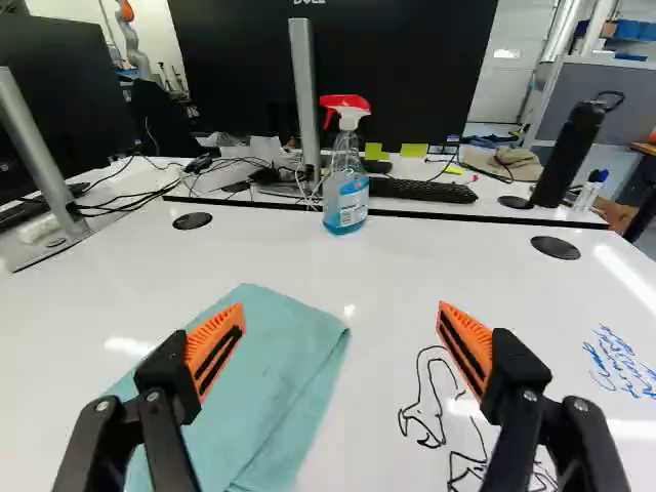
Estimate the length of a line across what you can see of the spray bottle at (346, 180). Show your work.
True size: about 26.0 cm
Endpoints: (345, 95), (348, 232)
Size in pixels = sqrt((348 - 345)^2 + (232 - 95)^2) = 137 px
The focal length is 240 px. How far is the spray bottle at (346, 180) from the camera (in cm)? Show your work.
Distance from the camera = focal length * true size / size in pixels = 240 * 26.0 / 137 = 45.5 cm
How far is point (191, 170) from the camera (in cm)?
75.3
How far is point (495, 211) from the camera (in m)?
0.640
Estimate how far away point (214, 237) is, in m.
0.543
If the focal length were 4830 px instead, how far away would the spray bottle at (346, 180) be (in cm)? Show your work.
Distance from the camera = focal length * true size / size in pixels = 4830 * 26.0 / 137 = 916.6 cm
